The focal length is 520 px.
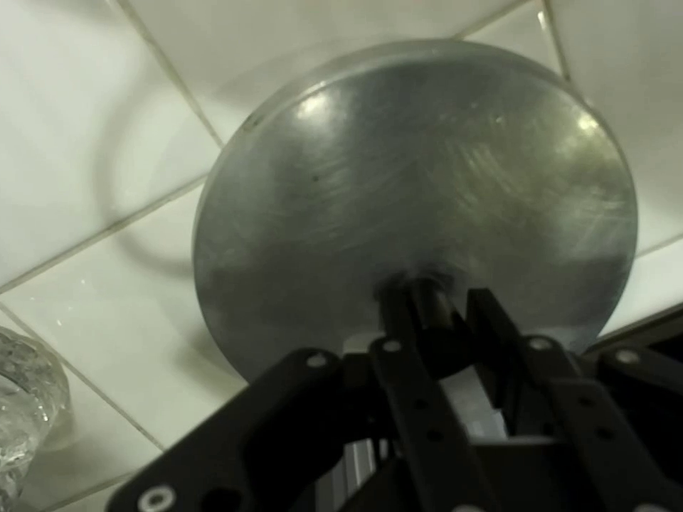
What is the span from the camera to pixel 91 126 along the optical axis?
0.171 meters

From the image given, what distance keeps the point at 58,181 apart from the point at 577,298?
0.599ft

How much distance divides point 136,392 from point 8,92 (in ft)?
0.441

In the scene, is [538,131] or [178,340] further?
[178,340]

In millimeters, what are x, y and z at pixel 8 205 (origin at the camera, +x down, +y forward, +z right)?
(-18, 184, -117)

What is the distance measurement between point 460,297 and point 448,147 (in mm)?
53

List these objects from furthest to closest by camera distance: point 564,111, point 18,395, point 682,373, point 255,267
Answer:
point 18,395
point 255,267
point 564,111
point 682,373

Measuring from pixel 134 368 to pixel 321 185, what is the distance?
132 millimetres

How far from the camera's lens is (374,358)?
122mm

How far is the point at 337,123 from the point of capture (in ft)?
0.482

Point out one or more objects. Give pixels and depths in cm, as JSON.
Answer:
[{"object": "lid", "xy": [413, 185], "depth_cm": 15.6}, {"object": "bench", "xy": [65, 79], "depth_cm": 16.2}]

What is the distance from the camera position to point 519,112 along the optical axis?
0.481 feet

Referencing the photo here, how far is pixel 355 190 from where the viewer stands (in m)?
0.156

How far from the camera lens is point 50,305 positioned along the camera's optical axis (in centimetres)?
20.8

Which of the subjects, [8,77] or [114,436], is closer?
[8,77]

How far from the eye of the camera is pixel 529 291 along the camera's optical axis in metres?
0.176

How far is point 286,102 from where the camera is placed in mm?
146

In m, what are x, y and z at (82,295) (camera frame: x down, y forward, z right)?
(0.016, 0.206, -0.102)
